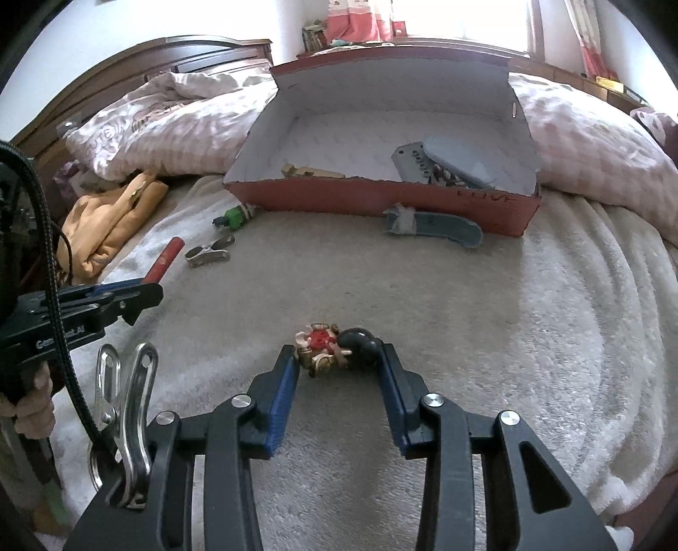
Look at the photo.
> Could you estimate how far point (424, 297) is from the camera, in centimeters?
Around 15.2 cm
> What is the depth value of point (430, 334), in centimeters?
Around 13.5 cm
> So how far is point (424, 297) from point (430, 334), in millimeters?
Around 26 mm
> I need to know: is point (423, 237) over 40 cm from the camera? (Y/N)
N
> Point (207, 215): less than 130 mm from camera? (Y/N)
N
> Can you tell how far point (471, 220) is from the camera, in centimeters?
Around 17.7 cm
